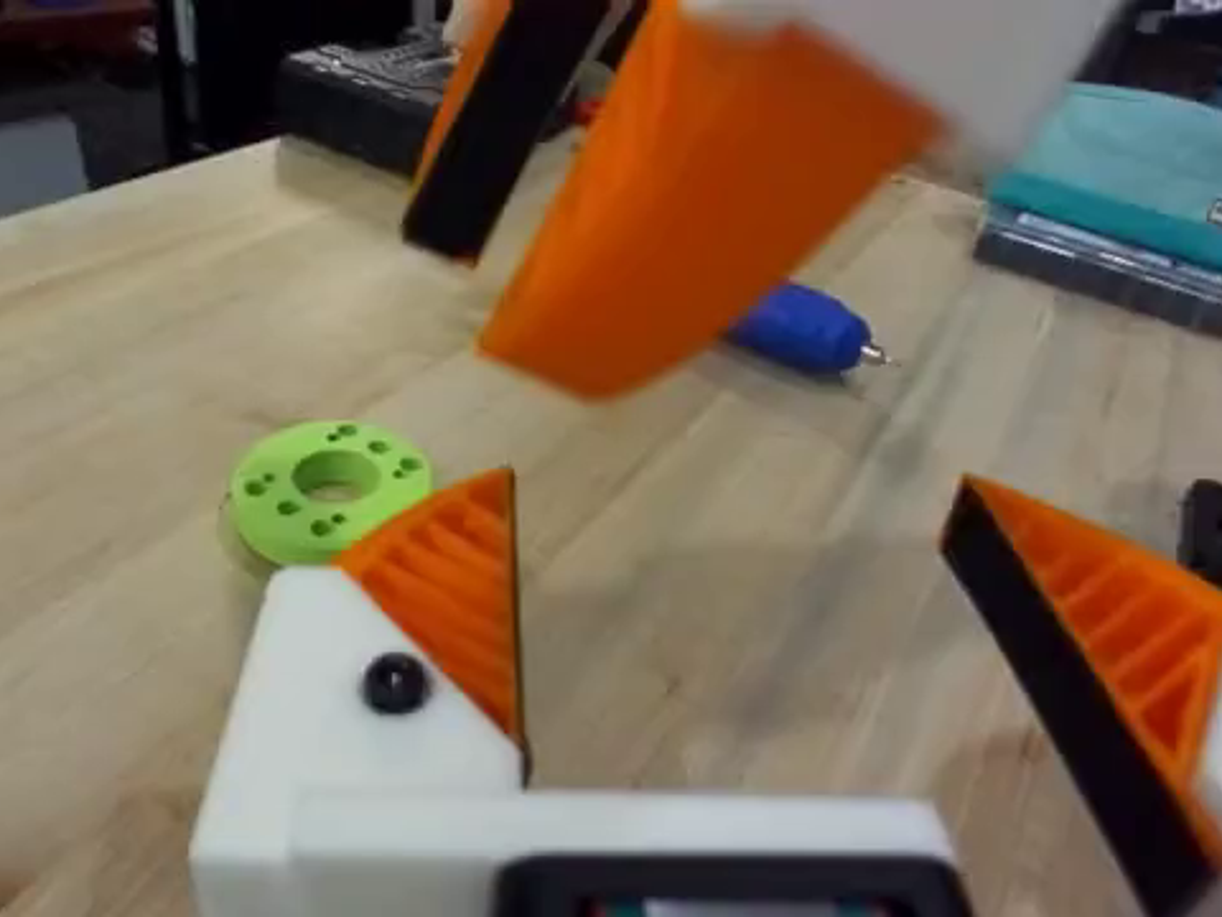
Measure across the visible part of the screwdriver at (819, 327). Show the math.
True size ~ 4.5 cm
Opposite edges: (803, 370), (831, 299)
Apparent size = sqrt((831 - 803)**2 + (370 - 299)**2) = 76 px
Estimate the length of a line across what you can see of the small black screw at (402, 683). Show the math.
True size ~ 1.1 cm
Opposite edges: (362, 683), (428, 683)
Apparent size = 428 - 362 = 66 px
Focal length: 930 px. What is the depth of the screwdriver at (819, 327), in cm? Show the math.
Distance = focal length * true size / apparent size = 930 * 4.5 / 76 = 55.1 cm
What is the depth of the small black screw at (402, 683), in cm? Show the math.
Distance = focal length * true size / apparent size = 930 * 1.1 / 66 = 15.5 cm
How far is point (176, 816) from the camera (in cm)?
29.9
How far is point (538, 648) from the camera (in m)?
0.37
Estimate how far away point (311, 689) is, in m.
0.16
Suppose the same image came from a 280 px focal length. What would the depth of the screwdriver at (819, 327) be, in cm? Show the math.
Distance = focal length * true size / apparent size = 280 * 4.5 / 76 = 16.6 cm
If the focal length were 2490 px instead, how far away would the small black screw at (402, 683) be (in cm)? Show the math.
Distance = focal length * true size / apparent size = 2490 * 1.1 / 66 = 41.5 cm
